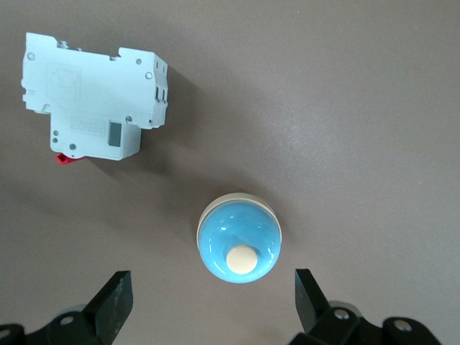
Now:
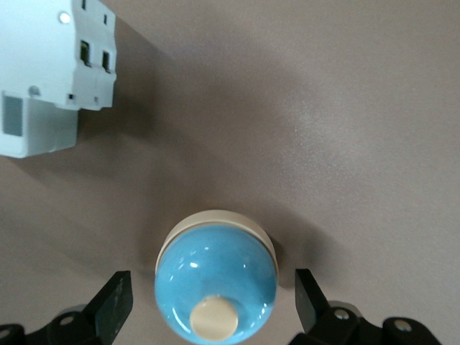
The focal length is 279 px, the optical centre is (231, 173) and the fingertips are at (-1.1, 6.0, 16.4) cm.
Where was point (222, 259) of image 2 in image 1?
[245, 222]
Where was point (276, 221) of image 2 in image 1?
[277, 199]
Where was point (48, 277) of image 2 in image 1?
[120, 241]
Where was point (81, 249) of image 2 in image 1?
[144, 222]
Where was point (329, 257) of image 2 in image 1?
[314, 224]
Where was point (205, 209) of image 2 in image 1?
[230, 192]
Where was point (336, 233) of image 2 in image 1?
[319, 207]
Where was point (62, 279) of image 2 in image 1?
[131, 242]
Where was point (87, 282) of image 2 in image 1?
[147, 245]
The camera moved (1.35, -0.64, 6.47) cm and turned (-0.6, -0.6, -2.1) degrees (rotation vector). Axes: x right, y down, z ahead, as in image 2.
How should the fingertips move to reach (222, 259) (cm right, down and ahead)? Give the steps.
Match in image 1: (245, 222)
Lens distortion: small
With the camera's turn undone = (245, 222) rotated by (0.6, 0.6, 2.1) degrees = (246, 220)
Disparity in y = 220 − 259 = -39 px
Pixels from centre = 220 − 173 = 47 px
Depth = (focal length × move down − pixels from centre × move ahead) / disparity = (279 × (-0.64) − 47 × 6.47) / (-39) = (-178.56 − 304.09) / (-39) = -482.65 / (-39) = 12.4 cm
Right of the camera = (x − centre x) × depth / focal length = (222 − 231) × 12.4 / 279 = -0.4 cm
Down from the camera = (y − centre y) × depth / focal length = (259 − 173) × 12.4 / 279 = 3.8 cm
Offset = (right, down, depth) − fingertips = (-0.4, 3.8, 12.4) − (-1.1, 6.0, 16.4) = (0.7, -2.2, -4.0) cm
Would closing now pinch that exact spot? no
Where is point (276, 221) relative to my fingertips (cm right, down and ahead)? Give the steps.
Match in image 1: (277, 199)
Lens distortion: small
With the camera's turn undone = (277, 199) rotated by (0.6, 0.6, 2.1) degrees = (279, 198)
Disparity in y = 198 − 221 = -23 px
Pixels from centre = 198 − 173 = 25 px
Depth = (focal length × move down − pixels from centre × move ahead) / disparity = (279 × (-0.64) − 25 × 6.47) / (-23) = (-178.56 − 161.75) / (-23) = -340.31 / (-23) = 14.8 cm
Right of the camera = (x − centre x) × depth / focal length = (276 − 231) × 14.8 / 279 = 2.4 cm
Down from the camera = (y − centre y) × depth / focal length = (221 − 173) × 14.8 / 279 = 2.5 cm
Offset = (right, down, depth) − fingertips = (2.4, 2.5, 14.8) − (-1.1, 6.0, 16.4) = (3.5, -3.5, -1.6) cm
Would closing now pinch that exact spot? no
